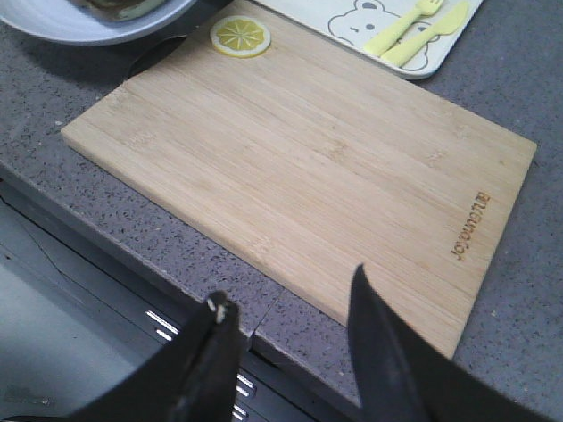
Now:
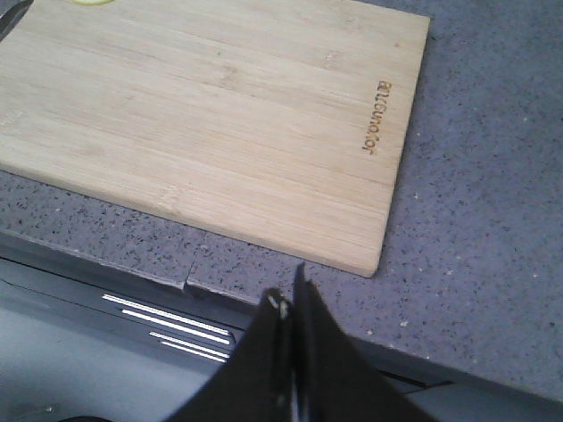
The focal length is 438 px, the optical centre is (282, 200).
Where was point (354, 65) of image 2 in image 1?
[457, 170]
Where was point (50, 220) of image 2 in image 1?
[148, 237]
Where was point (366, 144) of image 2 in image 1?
[455, 249]
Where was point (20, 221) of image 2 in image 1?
[122, 230]
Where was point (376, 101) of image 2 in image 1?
[473, 210]
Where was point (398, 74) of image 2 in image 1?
[497, 189]
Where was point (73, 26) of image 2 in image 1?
[213, 71]
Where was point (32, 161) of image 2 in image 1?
[150, 180]
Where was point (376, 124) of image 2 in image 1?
[469, 232]
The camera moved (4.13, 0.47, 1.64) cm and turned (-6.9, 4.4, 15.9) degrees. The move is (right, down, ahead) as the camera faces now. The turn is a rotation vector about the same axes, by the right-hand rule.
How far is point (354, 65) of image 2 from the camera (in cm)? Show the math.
Match in image 1: (457, 170)
Lens distortion: small
Without the rotation = (457, 170) rotated by (6.9, -4.4, -15.9) degrees = (401, 76)
Parallax in x = 401 − 354 = 47 px
Pixels from centre = 401 − 282 = 119 px
Depth = (focal length × move right − pixels from centre × move ahead) ÷ parallax = (438 × 4.13 − 119 × 1.64) ÷ 47 = (1808.94 − 195.16) ÷ 47 = 1613.78 ÷ 47 = 34.3 cm
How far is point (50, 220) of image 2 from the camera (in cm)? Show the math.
Match in image 1: (148, 237)
Lens distortion: small
Without the rotation = (148, 237) rotated by (6.9, -4.4, -15.9) degrees = (120, 226)
Parallax in x = 120 − 50 = 70 px
Pixels from centre = 120 − 282 = -162 px
Depth = (focal length × move right − pixels from centre × move ahead) ÷ parallax = (438 × 4.13 − (-162) × 1.64) ÷ 70 = (1808.94 − (-265.68)) ÷ 70 = 2074.62 ÷ 70 = 29.6 cm
